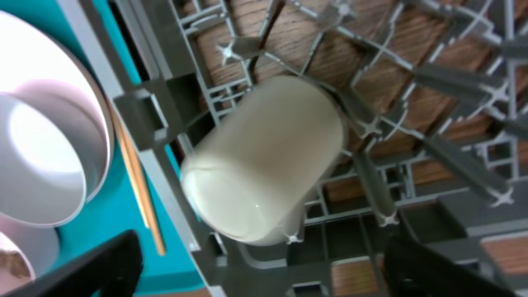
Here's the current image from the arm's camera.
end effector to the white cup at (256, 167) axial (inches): 1.2
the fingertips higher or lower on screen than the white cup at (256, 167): lower
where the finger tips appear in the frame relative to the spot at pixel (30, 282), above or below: above
